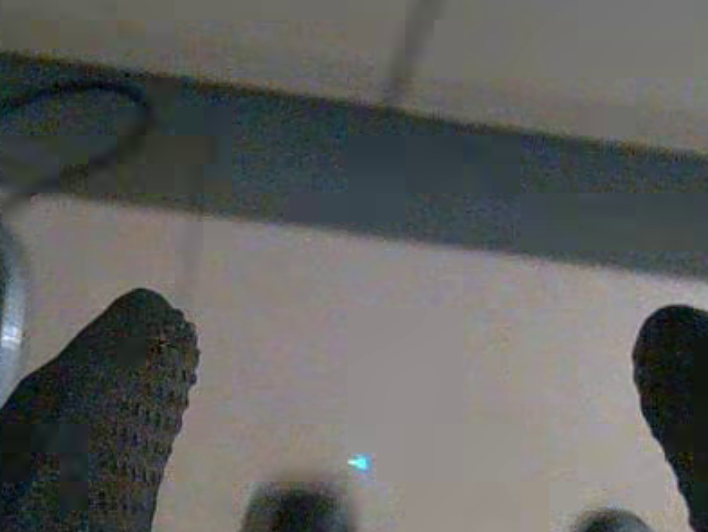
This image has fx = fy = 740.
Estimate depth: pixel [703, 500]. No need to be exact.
~9cm.

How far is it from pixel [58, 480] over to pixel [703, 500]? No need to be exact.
~7cm.

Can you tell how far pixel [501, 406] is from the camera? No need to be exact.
~63cm.

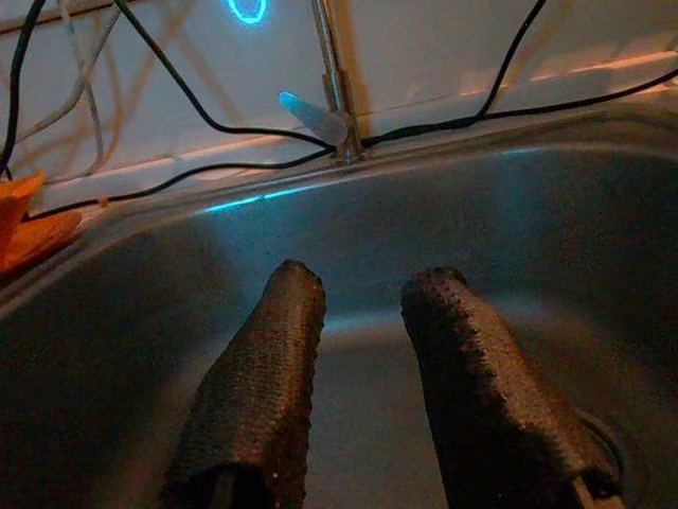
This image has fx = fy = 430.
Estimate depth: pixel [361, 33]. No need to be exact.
~43cm.

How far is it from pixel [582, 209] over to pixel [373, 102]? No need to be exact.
~24cm.

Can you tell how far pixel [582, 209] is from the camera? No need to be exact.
~34cm.

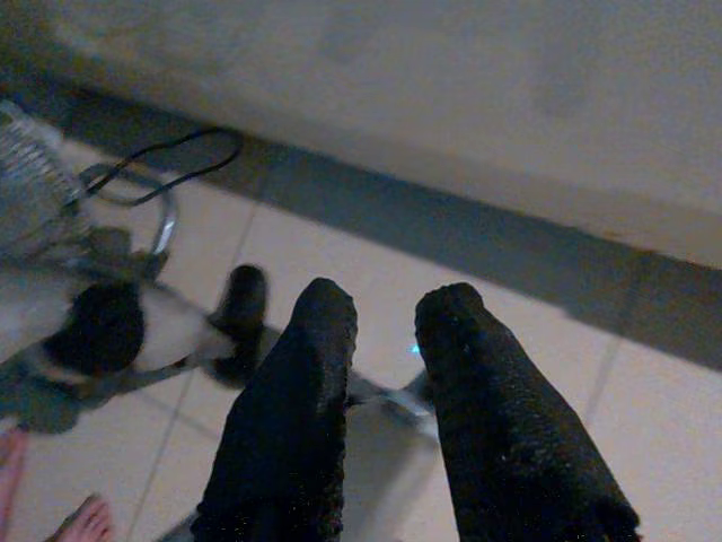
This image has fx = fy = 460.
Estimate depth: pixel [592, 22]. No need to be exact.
~20cm.

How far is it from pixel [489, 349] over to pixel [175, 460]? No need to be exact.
~78cm.

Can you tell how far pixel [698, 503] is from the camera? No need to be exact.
~51cm.

